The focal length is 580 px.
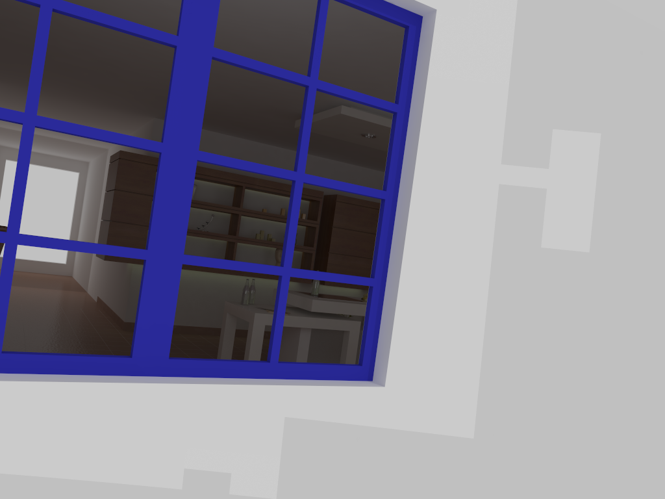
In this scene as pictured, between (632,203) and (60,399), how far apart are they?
8.56 ft

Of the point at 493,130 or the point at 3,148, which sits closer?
the point at 493,130

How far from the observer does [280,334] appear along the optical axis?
2023 millimetres

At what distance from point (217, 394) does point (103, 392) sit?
13.6 inches

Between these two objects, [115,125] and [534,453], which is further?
[115,125]

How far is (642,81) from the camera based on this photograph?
9.16ft

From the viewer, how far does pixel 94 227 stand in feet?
33.6

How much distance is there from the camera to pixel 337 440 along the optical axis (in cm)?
206

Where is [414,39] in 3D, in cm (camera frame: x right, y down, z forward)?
(32, -81, 223)

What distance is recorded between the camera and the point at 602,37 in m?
2.63

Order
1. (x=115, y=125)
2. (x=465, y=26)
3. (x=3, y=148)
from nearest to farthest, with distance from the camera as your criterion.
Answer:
(x=465, y=26)
(x=115, y=125)
(x=3, y=148)

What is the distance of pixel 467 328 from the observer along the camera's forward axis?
2331mm

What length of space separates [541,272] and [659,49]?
1.33 meters

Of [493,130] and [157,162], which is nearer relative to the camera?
[493,130]

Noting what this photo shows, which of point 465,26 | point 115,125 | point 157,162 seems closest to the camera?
point 465,26

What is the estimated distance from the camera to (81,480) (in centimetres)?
165

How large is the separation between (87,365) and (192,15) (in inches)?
44.3

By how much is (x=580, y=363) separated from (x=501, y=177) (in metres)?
1.00

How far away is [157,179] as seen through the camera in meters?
1.79

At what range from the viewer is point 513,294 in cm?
245

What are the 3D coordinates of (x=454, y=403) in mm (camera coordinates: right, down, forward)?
(490, 618, 2318)

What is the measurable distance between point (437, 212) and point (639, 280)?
4.34 ft

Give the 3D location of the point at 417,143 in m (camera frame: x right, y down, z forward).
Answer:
(0.32, -0.40, 2.17)
